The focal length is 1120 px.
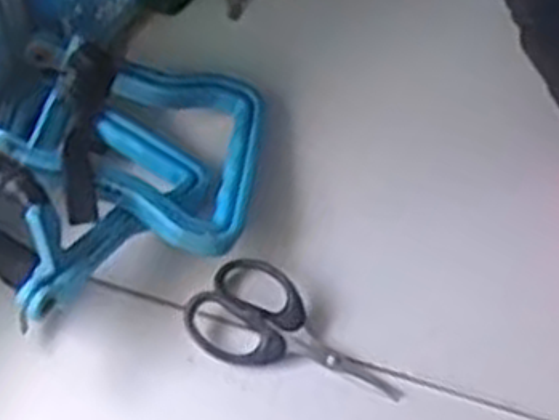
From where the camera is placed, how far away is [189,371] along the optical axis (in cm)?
56.3

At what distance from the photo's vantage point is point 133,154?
0.627 m

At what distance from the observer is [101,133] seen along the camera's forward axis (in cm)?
63.3

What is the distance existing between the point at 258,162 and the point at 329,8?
0.140 meters

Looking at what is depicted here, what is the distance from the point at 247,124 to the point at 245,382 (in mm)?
149

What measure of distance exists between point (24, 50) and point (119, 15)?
0.097m

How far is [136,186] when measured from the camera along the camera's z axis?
0.575 m

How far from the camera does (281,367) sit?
21.79 inches

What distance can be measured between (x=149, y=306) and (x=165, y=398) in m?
0.051

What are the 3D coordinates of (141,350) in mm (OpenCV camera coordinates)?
(-69, 70, 571)

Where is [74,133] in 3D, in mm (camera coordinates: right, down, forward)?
(-102, -38, 570)

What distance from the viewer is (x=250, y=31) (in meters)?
0.717

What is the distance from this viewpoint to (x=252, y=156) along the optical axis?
2.006ft

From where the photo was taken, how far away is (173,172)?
2.039 feet

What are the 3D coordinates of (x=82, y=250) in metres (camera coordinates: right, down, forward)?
(-0.097, 0.020, 0.562)

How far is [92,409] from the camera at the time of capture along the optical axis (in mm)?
556

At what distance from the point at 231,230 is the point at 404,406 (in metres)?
0.125
